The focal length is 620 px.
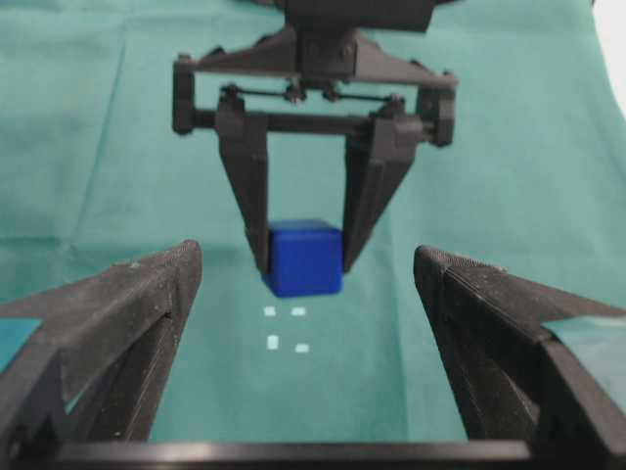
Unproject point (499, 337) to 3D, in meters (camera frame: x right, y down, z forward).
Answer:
(0.036, 0.019, 0.112)

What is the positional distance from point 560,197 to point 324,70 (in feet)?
1.09

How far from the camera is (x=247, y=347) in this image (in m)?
0.43

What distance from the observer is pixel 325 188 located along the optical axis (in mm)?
510

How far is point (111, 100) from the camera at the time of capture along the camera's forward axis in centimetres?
55.4

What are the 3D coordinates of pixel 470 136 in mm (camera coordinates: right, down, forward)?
(149, -84, 549)

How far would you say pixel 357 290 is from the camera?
0.46 meters

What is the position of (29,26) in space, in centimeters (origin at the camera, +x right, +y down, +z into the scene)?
(-26.7, -20.0, 60.5)

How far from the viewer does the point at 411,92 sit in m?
0.58

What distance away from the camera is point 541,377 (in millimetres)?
97

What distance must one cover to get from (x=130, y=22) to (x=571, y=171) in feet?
1.44

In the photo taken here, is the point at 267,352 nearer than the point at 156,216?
Yes

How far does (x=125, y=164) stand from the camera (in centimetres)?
51.5

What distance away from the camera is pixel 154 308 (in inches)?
4.96

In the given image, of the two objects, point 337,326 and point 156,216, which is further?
point 156,216

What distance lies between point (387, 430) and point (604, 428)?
1.082ft

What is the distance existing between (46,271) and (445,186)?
320 mm

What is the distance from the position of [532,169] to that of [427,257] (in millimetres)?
416

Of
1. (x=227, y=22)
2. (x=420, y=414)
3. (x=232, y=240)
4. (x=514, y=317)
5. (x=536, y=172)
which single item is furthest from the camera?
(x=227, y=22)

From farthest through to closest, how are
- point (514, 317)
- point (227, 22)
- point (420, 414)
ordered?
point (227, 22), point (420, 414), point (514, 317)

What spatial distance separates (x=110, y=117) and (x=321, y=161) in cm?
18.9

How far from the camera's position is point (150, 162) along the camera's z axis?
0.52 metres

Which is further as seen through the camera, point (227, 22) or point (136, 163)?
point (227, 22)
